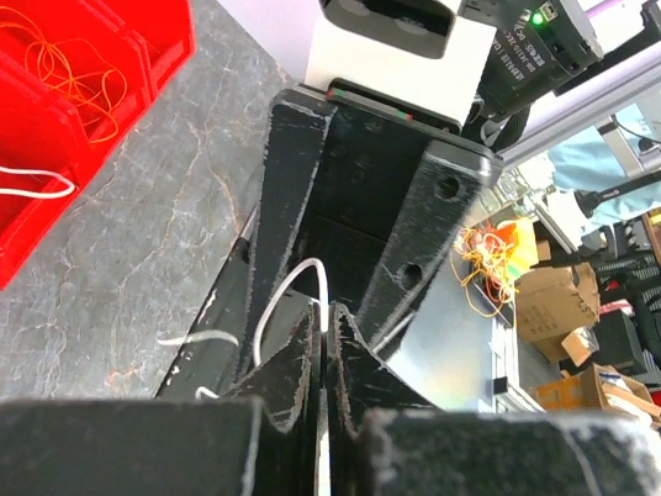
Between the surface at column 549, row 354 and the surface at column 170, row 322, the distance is 109.6 in.
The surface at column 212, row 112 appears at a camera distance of 23.4 in.
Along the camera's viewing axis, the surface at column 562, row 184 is 54.1 in out.
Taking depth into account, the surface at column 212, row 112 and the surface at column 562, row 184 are 44.2 in apart.
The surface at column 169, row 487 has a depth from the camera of 1.2 in.
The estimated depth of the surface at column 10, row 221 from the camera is 14.5 in.
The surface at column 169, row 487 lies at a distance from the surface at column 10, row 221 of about 16.3 in.
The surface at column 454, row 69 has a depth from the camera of 6.1 in.
